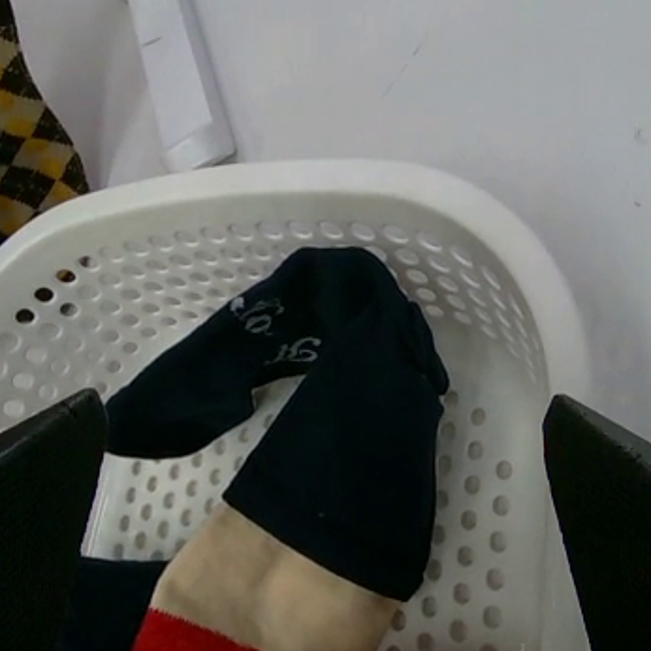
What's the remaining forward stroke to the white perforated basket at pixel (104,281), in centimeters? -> 12 cm
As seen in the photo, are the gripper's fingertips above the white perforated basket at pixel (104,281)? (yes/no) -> no
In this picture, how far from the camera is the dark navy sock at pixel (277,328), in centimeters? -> 25 cm
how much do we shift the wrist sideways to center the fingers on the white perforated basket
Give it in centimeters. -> 9 cm left
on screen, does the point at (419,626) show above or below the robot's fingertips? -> below
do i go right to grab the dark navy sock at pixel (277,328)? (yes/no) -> no
